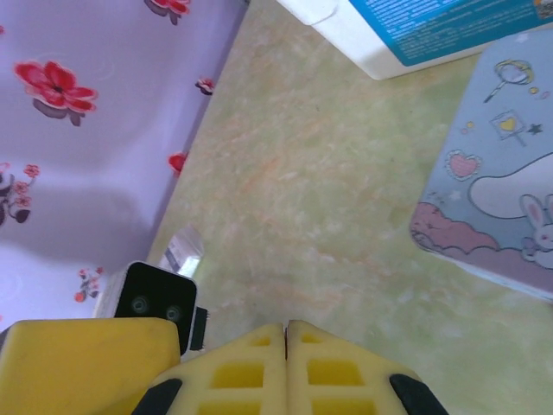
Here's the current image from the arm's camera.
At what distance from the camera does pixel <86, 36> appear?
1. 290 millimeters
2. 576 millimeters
2. 576 millimeters
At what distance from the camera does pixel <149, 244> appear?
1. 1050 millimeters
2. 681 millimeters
2. 681 millimeters
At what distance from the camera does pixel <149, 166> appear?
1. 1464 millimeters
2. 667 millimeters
2. 667 millimeters
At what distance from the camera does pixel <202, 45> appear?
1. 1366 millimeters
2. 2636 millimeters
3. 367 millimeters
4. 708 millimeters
4. 708 millimeters
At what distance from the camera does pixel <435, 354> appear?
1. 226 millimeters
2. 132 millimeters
1. 226 millimeters
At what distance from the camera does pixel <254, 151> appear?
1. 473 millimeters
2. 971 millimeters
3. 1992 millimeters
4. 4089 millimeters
1. 473 millimeters
